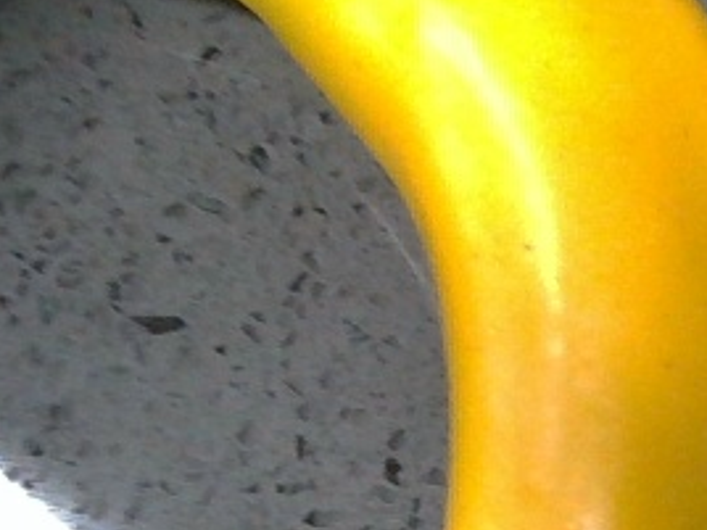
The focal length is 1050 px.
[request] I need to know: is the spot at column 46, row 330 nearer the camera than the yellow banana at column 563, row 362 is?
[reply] no
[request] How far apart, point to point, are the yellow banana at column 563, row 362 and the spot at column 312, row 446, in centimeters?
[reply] 4.4
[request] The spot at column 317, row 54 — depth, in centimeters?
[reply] 11.4
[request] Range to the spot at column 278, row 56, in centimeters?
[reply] 14.2
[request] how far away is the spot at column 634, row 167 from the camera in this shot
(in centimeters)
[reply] 9.4
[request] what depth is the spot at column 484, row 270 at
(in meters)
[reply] 0.096
